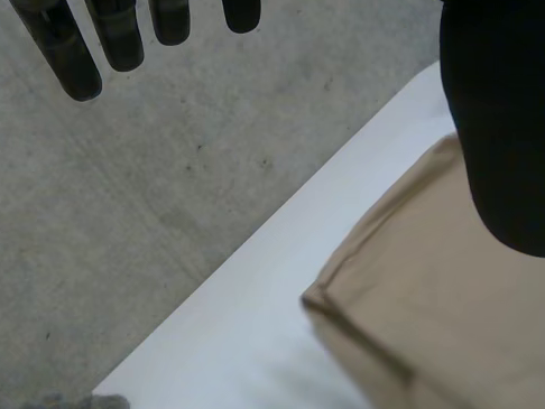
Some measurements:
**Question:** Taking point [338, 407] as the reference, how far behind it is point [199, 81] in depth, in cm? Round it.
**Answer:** 41 cm.

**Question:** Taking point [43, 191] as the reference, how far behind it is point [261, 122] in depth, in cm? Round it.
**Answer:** 17 cm.

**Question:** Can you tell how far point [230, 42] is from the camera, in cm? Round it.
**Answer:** 74 cm.

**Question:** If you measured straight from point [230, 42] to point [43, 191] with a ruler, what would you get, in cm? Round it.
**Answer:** 39 cm.

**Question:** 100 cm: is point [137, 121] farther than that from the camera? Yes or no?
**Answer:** No.

